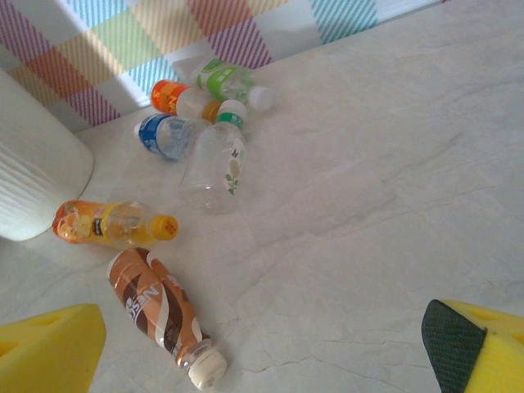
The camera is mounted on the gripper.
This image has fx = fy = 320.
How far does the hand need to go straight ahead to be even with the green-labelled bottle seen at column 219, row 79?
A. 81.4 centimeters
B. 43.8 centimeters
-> B
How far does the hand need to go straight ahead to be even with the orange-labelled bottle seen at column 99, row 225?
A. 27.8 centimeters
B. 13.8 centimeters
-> A
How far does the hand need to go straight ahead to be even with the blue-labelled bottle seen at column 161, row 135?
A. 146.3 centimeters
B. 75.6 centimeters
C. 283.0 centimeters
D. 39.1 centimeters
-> D
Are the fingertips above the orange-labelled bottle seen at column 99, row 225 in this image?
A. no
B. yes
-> A
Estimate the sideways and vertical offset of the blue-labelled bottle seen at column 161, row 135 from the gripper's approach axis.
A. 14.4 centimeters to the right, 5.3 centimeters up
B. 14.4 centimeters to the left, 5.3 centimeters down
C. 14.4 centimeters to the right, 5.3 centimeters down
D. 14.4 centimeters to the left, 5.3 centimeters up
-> B
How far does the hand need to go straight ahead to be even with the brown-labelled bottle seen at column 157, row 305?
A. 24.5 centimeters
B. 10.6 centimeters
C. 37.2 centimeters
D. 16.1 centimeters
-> D
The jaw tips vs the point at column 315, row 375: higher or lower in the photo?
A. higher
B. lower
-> A
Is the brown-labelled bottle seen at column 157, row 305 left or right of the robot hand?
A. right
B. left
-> B
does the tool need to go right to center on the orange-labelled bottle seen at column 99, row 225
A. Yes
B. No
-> B
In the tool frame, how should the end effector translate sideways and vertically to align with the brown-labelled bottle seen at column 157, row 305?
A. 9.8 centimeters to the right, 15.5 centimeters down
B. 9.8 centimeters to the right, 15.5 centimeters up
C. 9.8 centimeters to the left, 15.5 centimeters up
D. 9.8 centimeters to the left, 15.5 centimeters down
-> D
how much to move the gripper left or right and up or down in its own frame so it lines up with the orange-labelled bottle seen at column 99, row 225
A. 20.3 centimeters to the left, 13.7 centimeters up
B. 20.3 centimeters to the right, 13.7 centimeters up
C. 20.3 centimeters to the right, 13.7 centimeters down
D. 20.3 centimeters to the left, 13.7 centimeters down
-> D
